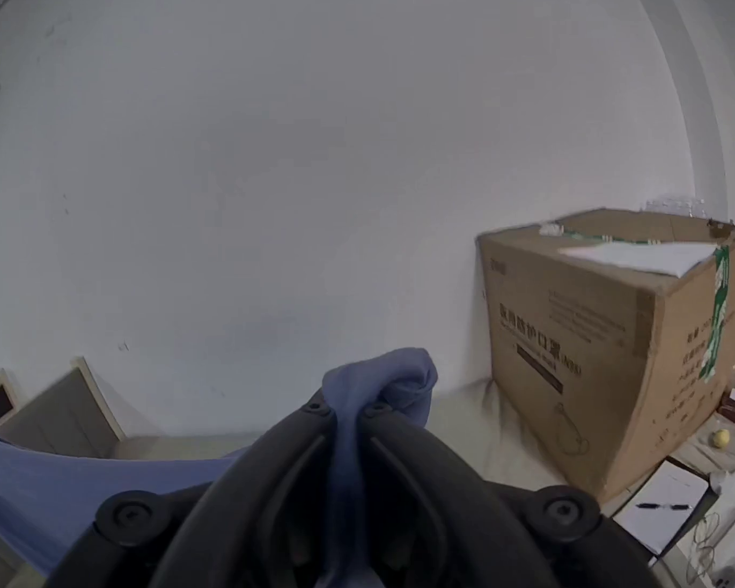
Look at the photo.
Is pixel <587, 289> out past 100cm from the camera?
No.
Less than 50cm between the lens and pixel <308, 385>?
No.
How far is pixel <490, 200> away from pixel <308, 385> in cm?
80.5cm.
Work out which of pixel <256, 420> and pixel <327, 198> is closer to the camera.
Pixel <327, 198>.
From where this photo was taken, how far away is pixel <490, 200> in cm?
83.8cm.
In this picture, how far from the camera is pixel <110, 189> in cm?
71.3cm.
